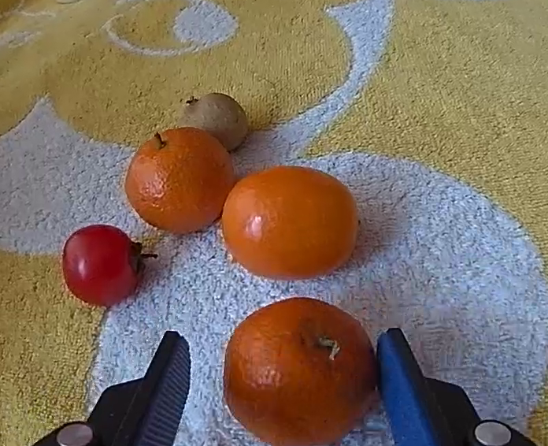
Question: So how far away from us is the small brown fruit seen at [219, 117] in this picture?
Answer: approximately 19.1 cm

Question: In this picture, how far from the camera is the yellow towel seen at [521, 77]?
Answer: approximately 19.0 cm

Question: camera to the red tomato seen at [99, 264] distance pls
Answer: approximately 15.9 cm

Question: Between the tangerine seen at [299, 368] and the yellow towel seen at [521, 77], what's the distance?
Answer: approximately 16.6 cm

